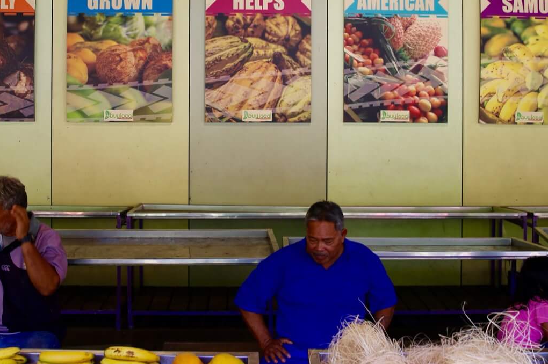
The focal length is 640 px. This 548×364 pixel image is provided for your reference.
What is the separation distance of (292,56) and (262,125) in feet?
2.41

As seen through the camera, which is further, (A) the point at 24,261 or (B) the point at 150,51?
(B) the point at 150,51

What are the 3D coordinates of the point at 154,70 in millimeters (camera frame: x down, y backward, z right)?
(-1085, -6029, -1152)

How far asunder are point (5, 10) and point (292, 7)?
2.79 metres

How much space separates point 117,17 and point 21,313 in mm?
3402

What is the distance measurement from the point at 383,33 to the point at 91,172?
3146mm

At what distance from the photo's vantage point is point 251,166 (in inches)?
244

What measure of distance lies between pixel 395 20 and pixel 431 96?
0.82 m

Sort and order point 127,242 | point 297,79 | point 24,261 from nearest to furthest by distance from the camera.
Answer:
point 24,261, point 127,242, point 297,79

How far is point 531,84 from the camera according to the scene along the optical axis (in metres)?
6.26

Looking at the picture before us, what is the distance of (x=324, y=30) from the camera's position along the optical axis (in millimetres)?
6079

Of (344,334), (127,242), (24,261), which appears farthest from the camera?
(127,242)

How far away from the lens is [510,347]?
2156mm

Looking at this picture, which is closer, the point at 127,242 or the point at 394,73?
the point at 127,242

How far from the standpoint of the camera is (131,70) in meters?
6.03

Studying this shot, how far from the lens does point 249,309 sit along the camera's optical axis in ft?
11.2

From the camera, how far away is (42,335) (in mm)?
3463

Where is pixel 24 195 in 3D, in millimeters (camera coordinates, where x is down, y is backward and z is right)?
(73, -3506, -1389)

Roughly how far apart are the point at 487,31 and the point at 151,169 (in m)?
3.54

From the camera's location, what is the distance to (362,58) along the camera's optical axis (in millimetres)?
6121

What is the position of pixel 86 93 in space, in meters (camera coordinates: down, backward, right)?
(-0.86, -6.02, -1.81)

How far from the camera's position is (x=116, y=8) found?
5.99 metres

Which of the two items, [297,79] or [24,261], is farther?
[297,79]
